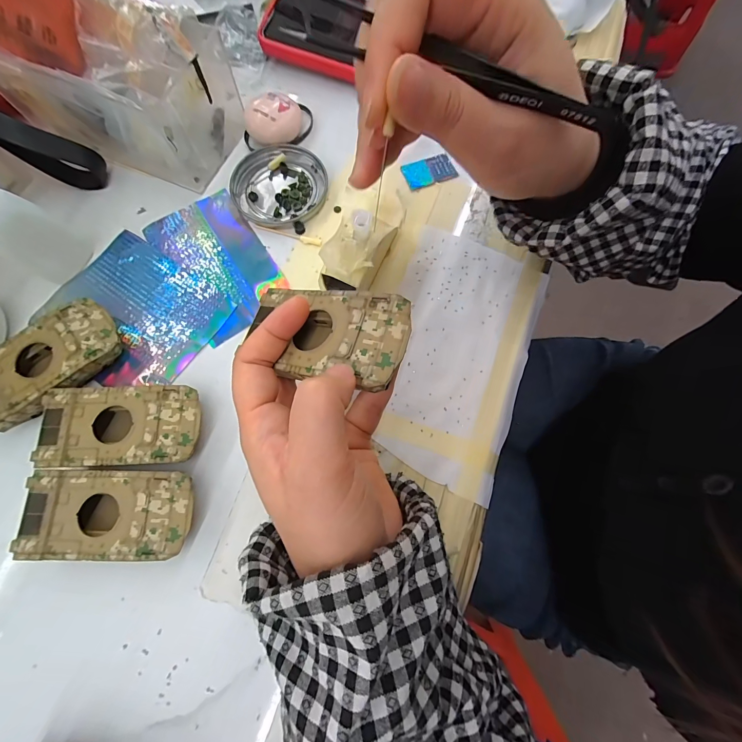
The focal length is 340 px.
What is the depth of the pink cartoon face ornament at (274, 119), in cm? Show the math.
Edge pixels: (244, 119), (303, 119)
True span ≈ 5.1 cm
Apparent span = 303 − 244 = 59 px
Depth = focal length × true span ÷ apparent span = 340 × 5.1 ÷ 59 = 29.4 cm
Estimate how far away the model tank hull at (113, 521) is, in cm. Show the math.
Edge pixels: (22, 515), (193, 515)
True span ≈ 10.8 cm
Apparent span = 193 − 22 = 171 px
Depth = focal length × true span ÷ apparent span = 340 × 10.8 ÷ 171 = 21.5 cm
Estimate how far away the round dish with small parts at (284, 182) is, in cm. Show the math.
Edge pixels: (229, 187), (328, 187)
True span ≈ 8.5 cm
Apparent span = 328 − 229 = 99 px
Depth = focal length × true span ÷ apparent span = 340 × 8.5 ÷ 99 = 29.2 cm
